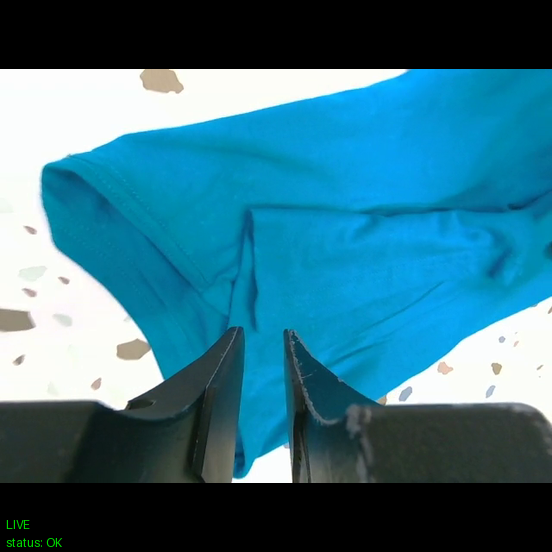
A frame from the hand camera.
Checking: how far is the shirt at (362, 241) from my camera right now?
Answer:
215 mm
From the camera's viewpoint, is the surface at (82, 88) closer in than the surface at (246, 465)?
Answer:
yes
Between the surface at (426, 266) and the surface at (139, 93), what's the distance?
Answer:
201 mm
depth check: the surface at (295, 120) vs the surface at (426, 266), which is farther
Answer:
the surface at (426, 266)
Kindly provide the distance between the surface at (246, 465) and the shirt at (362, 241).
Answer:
169 mm
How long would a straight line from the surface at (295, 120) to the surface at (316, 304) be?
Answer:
111 mm
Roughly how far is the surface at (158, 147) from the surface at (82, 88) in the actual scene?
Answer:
39 mm
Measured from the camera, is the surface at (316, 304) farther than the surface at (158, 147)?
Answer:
yes
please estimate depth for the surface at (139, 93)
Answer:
158 mm
